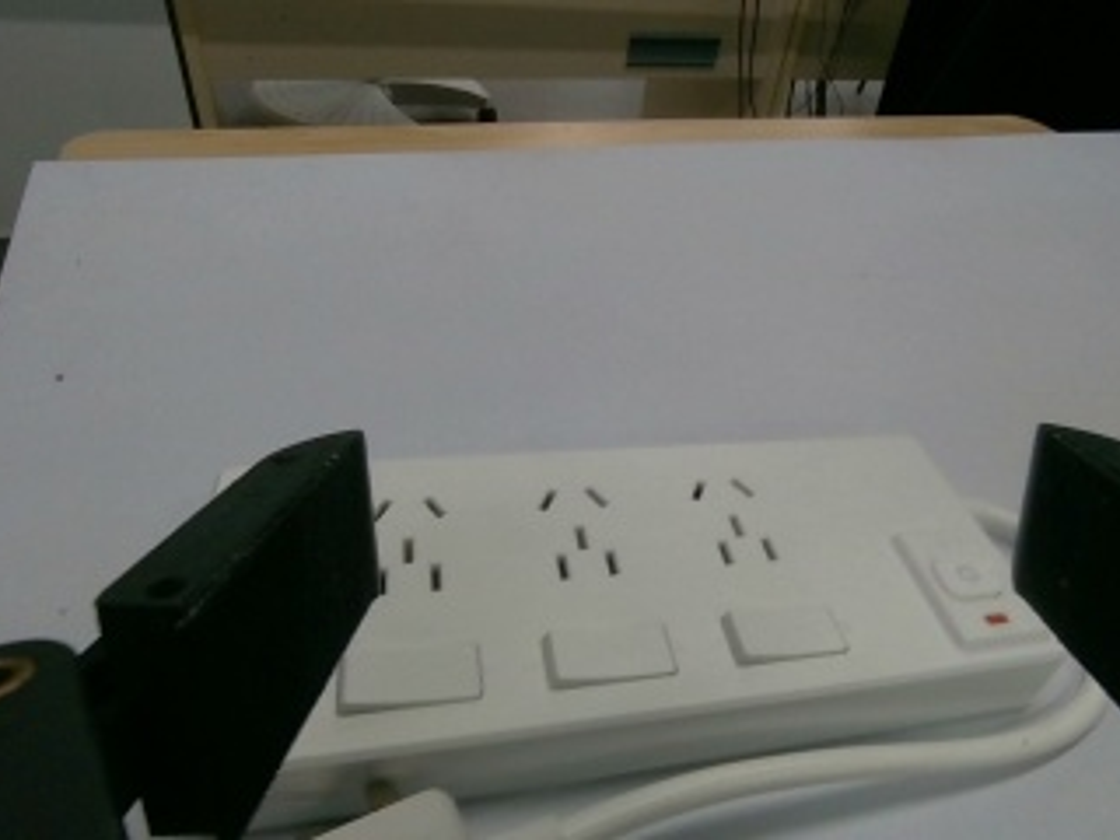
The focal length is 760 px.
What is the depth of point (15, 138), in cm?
120.4
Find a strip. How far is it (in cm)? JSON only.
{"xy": [659, 593], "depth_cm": 18.7}
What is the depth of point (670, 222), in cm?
40.7
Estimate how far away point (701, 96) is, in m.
1.715
